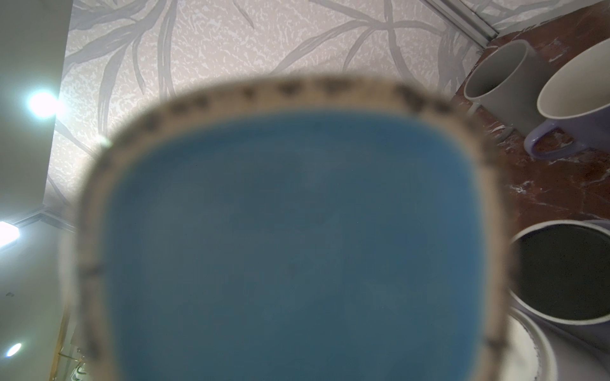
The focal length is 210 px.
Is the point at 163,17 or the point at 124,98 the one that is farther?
the point at 124,98

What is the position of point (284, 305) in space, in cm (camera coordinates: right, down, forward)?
(-0.4, 3.3, 6.7)

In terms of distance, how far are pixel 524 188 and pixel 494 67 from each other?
176 millimetres

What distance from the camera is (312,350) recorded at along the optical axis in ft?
0.22

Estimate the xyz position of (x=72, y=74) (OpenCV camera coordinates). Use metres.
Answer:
(-0.602, -0.298, 0.576)

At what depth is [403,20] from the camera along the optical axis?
54.8 cm

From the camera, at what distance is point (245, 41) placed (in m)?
0.56

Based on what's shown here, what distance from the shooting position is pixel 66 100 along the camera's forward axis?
0.60 meters

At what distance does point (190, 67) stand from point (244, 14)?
191 millimetres

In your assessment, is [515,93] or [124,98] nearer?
[515,93]

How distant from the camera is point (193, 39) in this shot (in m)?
0.56

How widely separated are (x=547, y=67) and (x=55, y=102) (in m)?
1.04

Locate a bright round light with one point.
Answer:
[41, 104]

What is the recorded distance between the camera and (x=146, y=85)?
59.0 centimetres

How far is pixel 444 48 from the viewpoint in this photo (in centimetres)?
56.7

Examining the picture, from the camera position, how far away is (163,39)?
0.56 m

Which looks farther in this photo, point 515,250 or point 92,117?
point 92,117

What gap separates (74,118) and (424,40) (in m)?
0.99
